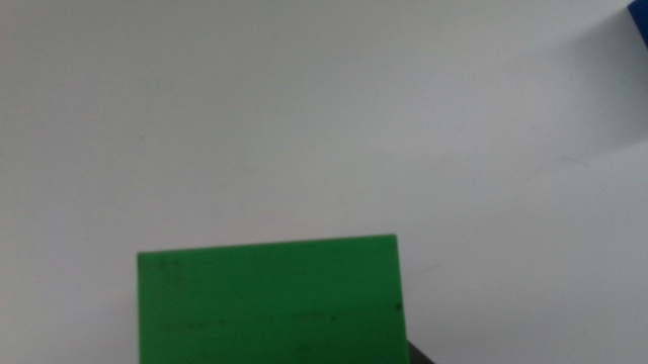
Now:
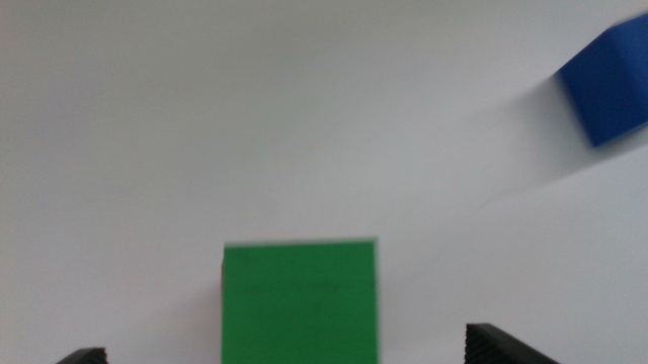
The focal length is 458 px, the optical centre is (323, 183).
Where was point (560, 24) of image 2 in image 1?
out of view
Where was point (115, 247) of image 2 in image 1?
[52, 223]
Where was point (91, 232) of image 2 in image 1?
[24, 203]
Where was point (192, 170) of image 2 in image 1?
[151, 128]
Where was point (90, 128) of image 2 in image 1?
[27, 71]
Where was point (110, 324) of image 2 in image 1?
[46, 318]
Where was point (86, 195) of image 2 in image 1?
[20, 156]
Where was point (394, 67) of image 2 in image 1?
out of view
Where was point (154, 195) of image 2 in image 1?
[101, 159]
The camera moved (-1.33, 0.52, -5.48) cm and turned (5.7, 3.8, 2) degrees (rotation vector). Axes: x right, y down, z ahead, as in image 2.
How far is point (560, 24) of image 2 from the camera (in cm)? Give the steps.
In image 1: out of view, so can't triangulate
Estimated depth ≈ 23.1 cm
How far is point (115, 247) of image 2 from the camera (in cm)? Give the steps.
In image 1: (52, 223)
Lens distortion: small
Without the rotation = (52, 223) rotated by (-5.7, -3.8, -2) degrees = (7, 283)
Shift in x = 7 − 115 = -108 px
Pixels from centre = 7 − 323 = -316 px
Depth = (focal length × move right − pixels from centre × move ahead) / shift = (458 × (-1.33) − (-316) × (-5.48)) / (-108) = (-609.14 − 1731.68) / (-108) = -2340.82 / (-108) = 21.7 cm
